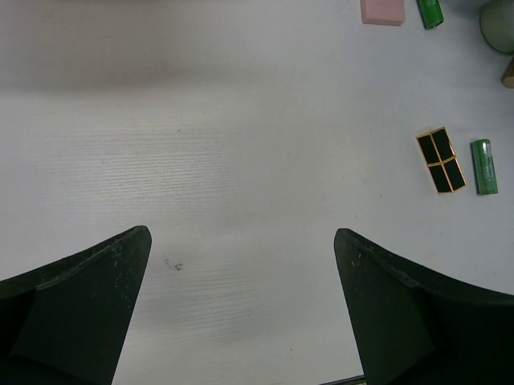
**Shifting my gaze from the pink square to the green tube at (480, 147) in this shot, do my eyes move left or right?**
right

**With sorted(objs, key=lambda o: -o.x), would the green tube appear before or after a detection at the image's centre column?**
before

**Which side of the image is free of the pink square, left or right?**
left

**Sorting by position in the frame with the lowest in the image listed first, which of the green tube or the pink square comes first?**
the green tube

